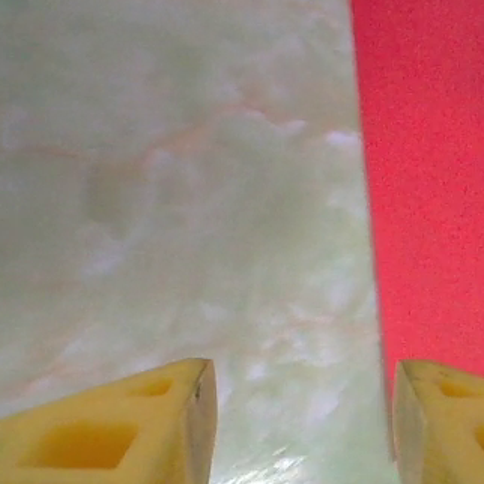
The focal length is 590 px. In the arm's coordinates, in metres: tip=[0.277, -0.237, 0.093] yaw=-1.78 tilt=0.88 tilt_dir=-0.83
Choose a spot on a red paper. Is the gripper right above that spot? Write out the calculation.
Red paper: pixel (466, 260)
Spot straight below the gripper: (133, 314)
Error right in the image ≈ 0.135 m
Error up in the image ≈ 0.016 m
Image right, in the arm's axes = (cos(yaw), sin(yaw)) = (cos(-1.78), sin(-1.78)) = (-0.208, -0.978)
Image up, in the arm's axes = (-sin(yaw), cos(yaw)) = (0.978, -0.208)
Move = error right * image right + error up * image up = 0.135 * (-0.208, -0.978) + 0.016 * (0.978, -0.208) = (-0.012, -0.135) m
New position = tip + move = (0.277, -0.237) + (-0.012, -0.135) = (0.265, -0.372) m
Distance to move = sqrt((-0.012)^2 + (-0.135)^2) = 0.136 m
Lined up (within 0.02 m)? 0.136 >= 0.02, so no
